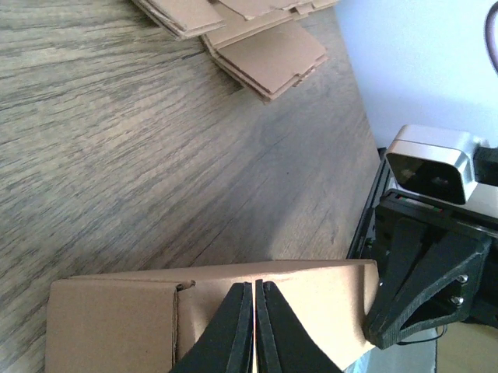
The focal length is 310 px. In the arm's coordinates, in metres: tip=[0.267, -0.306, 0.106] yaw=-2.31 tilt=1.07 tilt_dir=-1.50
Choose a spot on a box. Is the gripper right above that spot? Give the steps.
Box: pixel (134, 322)
Where the gripper would land: (99, 288)
Error right in the picture ≈ -0.022 m (measured in the arm's xy plane; from this camera angle, the point appears right of the landing spot)
Error up in the picture ≈ -0.007 m
Picture right, in the arm's axes = (cos(yaw), sin(yaw)) = (cos(-2.31), sin(-2.31)) = (-0.674, -0.739)
Picture up, in the arm's axes = (-sin(yaw), cos(yaw)) = (0.739, -0.674)
Move = error right × picture right + error up × picture up = -0.022 × (-0.674, -0.739) + (-0.007) × (0.739, -0.674) = (0.010, 0.021) m
Target = tip + move = (0.267, -0.306) + (0.010, 0.021) = (0.277, -0.285) m
Length of the move = √(0.010² + 0.021²) = 0.023 m
Lined up (within 0.02 m)? 0.023 ≥ 0.02, so no
